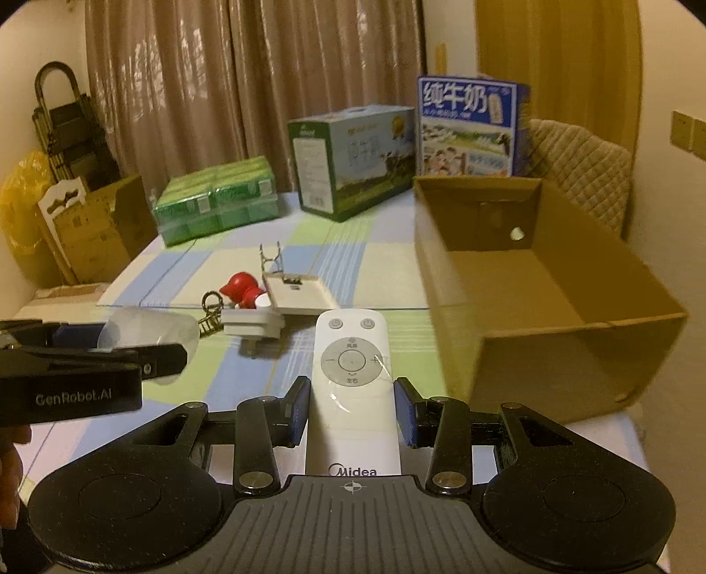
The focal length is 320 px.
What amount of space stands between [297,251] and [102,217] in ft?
3.226

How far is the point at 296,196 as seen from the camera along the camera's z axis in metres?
0.768

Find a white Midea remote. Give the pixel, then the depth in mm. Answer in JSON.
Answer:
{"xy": [351, 375], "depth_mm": 143}

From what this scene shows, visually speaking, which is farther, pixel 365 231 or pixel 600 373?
pixel 365 231

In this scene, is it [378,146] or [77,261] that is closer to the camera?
[378,146]

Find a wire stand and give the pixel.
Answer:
(272,260)

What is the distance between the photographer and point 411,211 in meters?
0.650

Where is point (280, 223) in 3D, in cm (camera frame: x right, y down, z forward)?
(-14.6, -17.1, 65.7)

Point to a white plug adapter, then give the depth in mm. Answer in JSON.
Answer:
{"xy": [251, 324], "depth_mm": 348}

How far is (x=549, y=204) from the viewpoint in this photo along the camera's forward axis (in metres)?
0.418

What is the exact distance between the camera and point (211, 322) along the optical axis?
41.9cm

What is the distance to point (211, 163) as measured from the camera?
152.6cm

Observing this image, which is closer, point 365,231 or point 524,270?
point 524,270

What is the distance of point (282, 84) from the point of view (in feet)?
4.121

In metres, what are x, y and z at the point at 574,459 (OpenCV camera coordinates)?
(0.050, 0.034, 0.056)

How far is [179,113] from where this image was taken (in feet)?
4.401

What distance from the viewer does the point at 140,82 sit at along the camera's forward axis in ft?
3.937

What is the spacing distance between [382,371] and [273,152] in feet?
5.203

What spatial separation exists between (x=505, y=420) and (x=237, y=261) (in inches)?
21.27

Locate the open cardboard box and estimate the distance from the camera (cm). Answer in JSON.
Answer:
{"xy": [542, 283], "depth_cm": 42.9}

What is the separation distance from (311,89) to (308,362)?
1.432 meters
